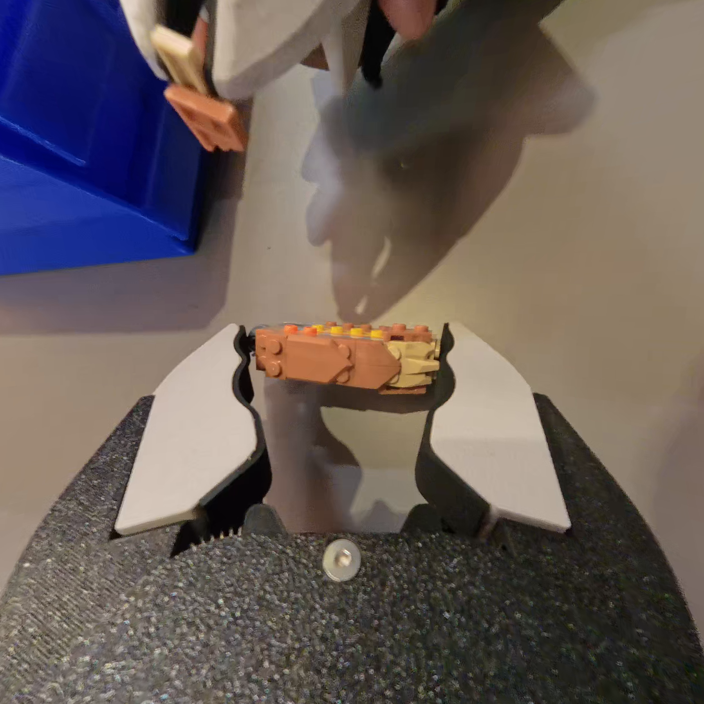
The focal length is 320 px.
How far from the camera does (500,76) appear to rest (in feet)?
0.53

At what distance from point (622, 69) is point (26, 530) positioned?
1.292ft

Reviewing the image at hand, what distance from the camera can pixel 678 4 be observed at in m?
0.14

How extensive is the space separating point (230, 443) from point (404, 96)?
200mm

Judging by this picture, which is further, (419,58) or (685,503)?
(419,58)

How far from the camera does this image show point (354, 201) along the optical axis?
169 mm

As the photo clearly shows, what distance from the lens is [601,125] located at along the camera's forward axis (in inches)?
5.64

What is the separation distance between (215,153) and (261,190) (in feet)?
0.16

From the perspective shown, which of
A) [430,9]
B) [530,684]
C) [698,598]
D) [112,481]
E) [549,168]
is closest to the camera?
[530,684]

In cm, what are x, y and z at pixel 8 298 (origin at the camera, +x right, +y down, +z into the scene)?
(-25.5, -4.0, 22.6)

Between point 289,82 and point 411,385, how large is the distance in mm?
212

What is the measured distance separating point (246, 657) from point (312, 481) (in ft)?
0.35

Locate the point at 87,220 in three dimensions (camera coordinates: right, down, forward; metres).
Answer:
(-0.125, -0.062, 0.144)

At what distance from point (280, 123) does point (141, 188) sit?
101 mm

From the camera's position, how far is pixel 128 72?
128mm

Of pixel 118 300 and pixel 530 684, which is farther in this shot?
pixel 118 300

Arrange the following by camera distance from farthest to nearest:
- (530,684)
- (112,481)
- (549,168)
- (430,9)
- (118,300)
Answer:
(118,300), (549,168), (430,9), (112,481), (530,684)

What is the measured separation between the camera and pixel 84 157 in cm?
10.8

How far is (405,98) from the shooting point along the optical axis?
17.3 cm

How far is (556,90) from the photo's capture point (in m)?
0.15

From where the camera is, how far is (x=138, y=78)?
0.444 ft

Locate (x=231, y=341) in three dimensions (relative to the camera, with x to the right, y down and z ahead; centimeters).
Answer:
(-4.2, -0.4, 10.9)

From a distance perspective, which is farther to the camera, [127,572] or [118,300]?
[118,300]
